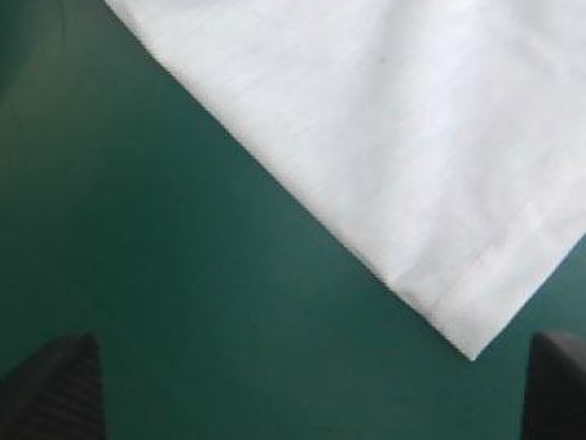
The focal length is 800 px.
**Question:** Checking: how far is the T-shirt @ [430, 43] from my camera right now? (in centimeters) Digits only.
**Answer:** 27.3

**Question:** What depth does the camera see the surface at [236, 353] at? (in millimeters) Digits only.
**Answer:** 288

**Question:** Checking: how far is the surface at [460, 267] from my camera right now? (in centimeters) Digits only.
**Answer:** 27.1

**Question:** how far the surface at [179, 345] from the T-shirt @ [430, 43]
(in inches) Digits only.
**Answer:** 5.5

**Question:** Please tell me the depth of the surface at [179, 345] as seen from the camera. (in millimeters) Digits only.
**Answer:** 292

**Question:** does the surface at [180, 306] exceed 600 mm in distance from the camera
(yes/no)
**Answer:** no

